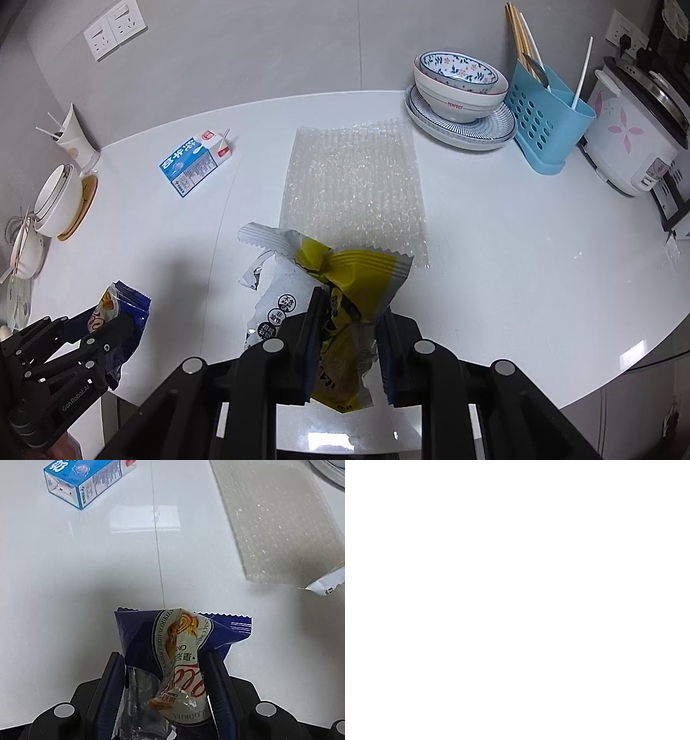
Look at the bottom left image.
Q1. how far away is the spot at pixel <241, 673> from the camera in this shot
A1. It's about 244 millimetres away.

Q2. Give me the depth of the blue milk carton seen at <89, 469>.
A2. Roughly 281 millimetres from the viewpoint.

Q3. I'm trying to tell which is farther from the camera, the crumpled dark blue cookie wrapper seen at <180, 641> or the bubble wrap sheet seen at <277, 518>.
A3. The bubble wrap sheet is farther.

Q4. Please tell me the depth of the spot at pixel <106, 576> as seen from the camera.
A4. Roughly 270 millimetres from the viewpoint.

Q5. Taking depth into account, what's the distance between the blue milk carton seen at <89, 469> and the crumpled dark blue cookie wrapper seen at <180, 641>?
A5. I get 262 millimetres.

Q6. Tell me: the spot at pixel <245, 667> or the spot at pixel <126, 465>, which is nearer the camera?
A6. Pretty sure it's the spot at pixel <245, 667>.

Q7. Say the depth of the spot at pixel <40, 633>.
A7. Looks like 238 millimetres.

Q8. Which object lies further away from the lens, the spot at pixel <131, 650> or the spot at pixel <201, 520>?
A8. The spot at pixel <201, 520> sits farther back.

